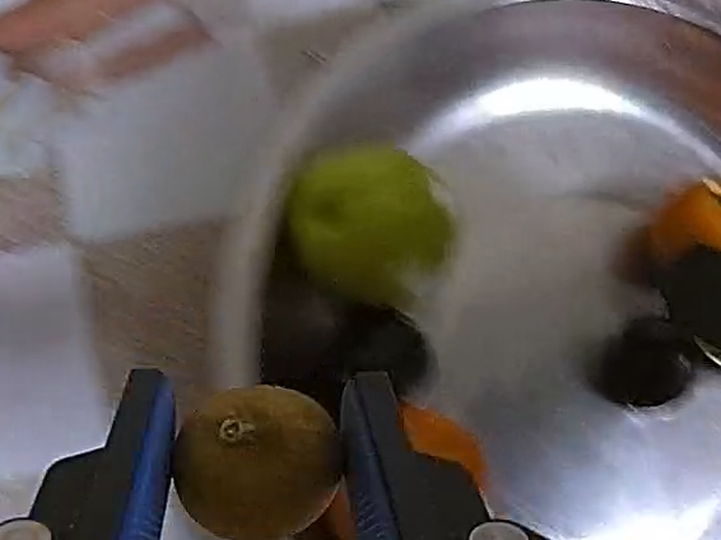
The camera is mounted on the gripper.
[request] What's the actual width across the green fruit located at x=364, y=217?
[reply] Looks like 4.0 cm.
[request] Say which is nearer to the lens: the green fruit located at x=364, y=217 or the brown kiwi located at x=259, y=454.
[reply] The brown kiwi is nearer.
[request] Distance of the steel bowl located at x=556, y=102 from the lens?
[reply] 23.7 cm.
